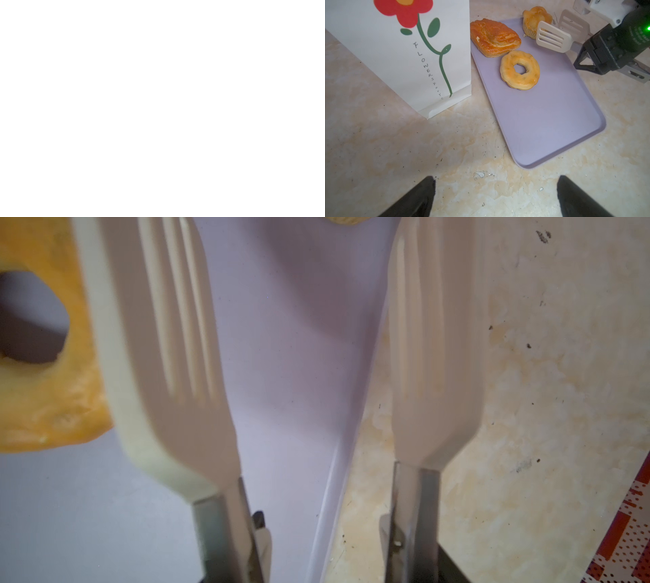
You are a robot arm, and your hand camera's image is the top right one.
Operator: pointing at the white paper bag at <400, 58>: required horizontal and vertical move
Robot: 9.5cm left; 7.5cm up
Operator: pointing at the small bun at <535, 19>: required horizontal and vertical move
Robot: 11.4cm right; 14.4cm up
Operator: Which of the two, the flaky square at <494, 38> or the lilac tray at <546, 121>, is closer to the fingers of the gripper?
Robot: the lilac tray
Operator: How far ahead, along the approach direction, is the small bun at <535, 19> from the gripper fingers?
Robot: 36.1cm
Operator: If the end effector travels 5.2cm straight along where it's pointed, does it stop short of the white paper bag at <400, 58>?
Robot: yep
